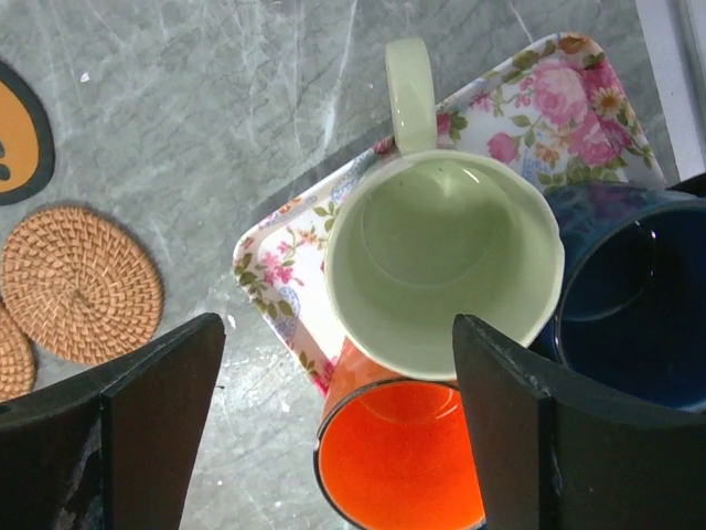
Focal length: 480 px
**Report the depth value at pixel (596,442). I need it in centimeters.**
About 6.1 centimeters from the camera.

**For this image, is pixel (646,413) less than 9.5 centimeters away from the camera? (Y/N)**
Y

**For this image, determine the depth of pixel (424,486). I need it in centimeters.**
Its depth is about 23.5 centimeters.

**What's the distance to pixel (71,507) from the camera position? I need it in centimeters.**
Around 7.2 centimeters.

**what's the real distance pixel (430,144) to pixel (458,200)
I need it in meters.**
0.086 meters

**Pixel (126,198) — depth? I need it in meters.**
Depth: 0.269 meters.

